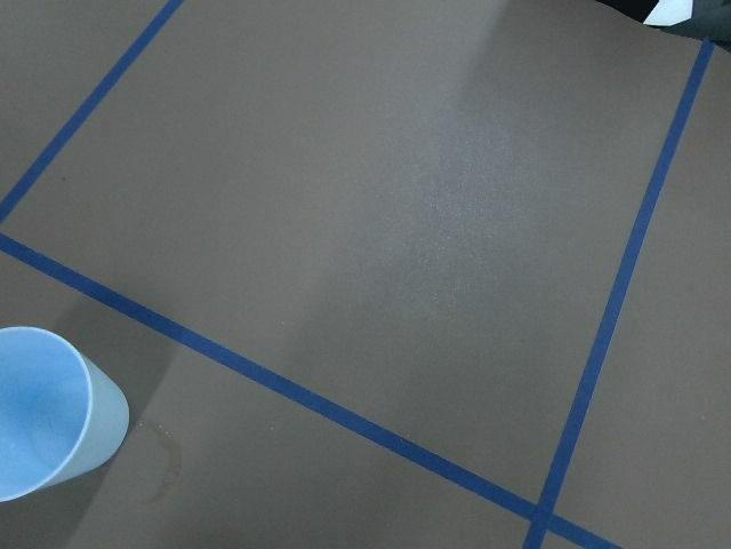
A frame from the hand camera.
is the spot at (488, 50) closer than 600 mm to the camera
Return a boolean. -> true
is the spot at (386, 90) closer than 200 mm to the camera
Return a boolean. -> false
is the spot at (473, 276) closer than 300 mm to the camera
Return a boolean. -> false
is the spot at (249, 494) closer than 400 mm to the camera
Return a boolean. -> true
